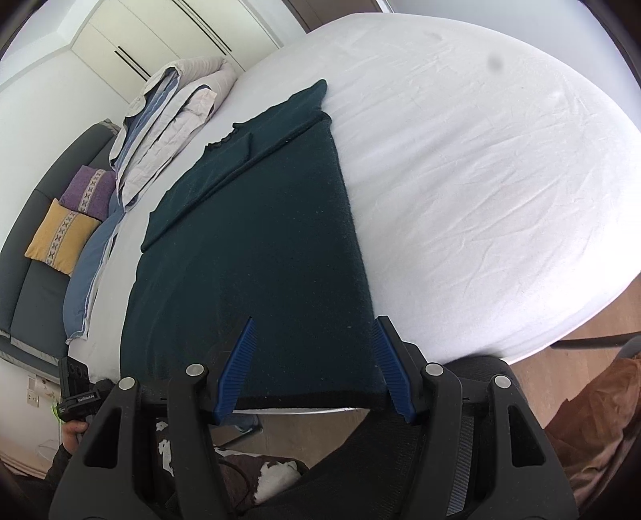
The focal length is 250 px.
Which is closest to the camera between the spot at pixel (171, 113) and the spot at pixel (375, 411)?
the spot at pixel (375, 411)
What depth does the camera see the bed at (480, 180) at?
155 millimetres
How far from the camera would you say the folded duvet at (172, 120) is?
782 millimetres
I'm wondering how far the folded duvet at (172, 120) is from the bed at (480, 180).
1062 millimetres
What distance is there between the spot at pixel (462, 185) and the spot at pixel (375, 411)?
175 millimetres
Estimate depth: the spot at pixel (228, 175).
378 millimetres
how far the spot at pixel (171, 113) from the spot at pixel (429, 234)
1046 millimetres
